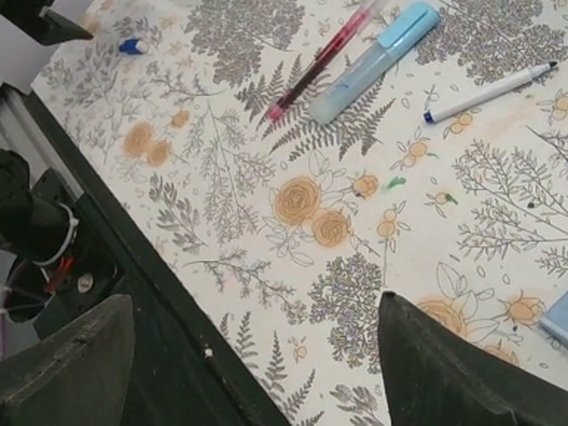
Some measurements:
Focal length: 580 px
If a zoomed-in crop is centered on the thin maroon-red pen at <371, 8> and I want it on the white pen at <528, 74> instead, which way do I slide the crop, right or left?
right
If a scanner bar swept this photo starting at its right side, which would it pass over later, the thin maroon-red pen at <371, 8> or the white pen at <528, 74>?
the thin maroon-red pen
